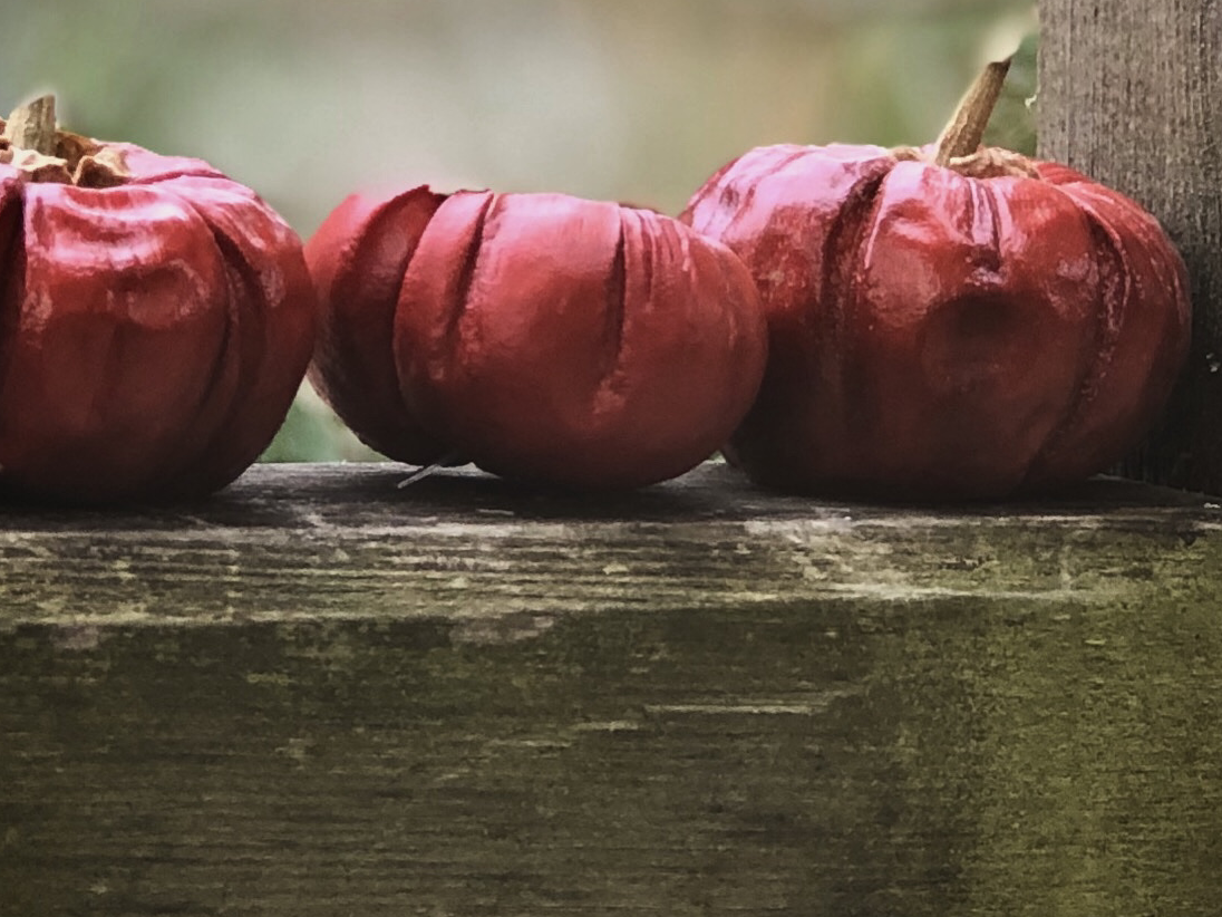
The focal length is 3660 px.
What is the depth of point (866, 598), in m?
0.350
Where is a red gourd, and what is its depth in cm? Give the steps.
Position in the image: (946, 316)
Endpoints: (685, 216), (1184, 353)
Size in pixels = sqrt((1184 - 685)^2 + (353 - 216)^2) = 517 px
True size: about 5.2 cm
Depth = focal length * true size / size in pixels = 3660 * 5.2 / 517 = 36.8 cm
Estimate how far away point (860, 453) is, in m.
0.368
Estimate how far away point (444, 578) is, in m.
0.345
